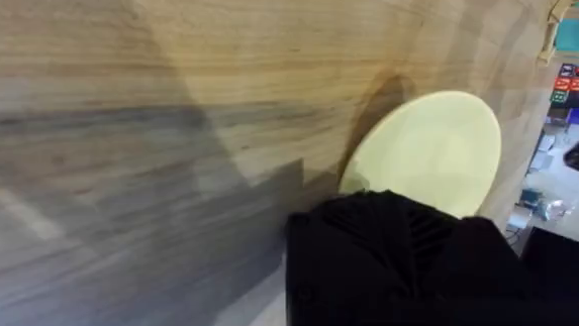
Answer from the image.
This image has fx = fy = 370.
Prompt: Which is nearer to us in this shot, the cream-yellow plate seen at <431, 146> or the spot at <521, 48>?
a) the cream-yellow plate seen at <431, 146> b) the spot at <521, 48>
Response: a

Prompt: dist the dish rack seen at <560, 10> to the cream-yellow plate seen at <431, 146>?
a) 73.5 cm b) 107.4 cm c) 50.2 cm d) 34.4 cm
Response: c

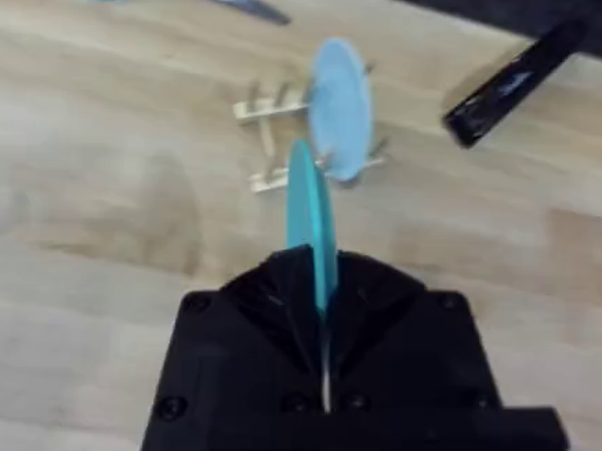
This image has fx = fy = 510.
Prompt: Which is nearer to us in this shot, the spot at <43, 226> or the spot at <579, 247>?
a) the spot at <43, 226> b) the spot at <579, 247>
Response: a

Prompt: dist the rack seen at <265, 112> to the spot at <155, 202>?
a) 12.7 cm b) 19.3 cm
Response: a

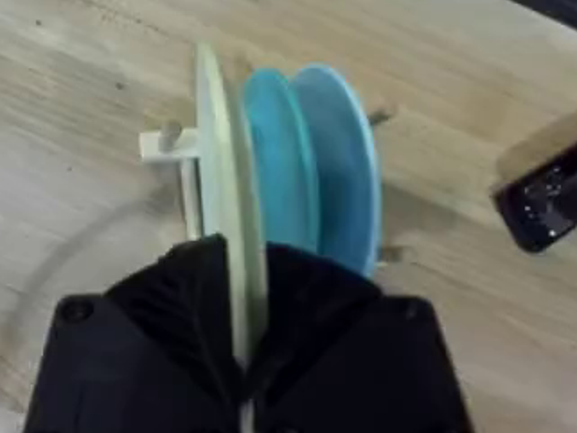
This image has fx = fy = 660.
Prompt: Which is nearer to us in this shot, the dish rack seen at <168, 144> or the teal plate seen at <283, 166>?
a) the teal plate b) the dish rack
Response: a

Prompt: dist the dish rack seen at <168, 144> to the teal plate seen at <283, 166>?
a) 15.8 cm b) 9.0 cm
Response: b

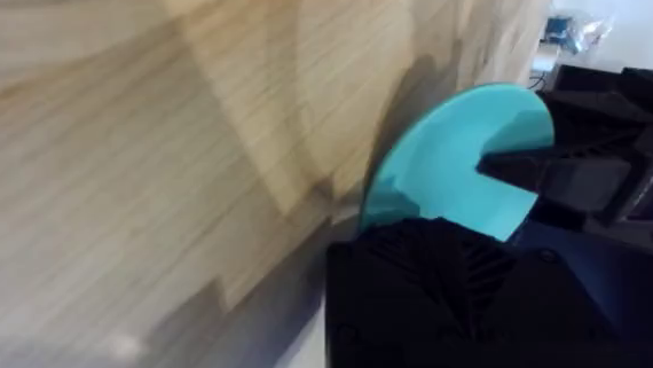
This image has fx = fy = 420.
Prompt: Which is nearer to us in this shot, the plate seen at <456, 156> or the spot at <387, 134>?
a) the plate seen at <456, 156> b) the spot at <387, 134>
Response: b

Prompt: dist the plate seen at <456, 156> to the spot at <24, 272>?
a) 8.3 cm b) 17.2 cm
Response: b

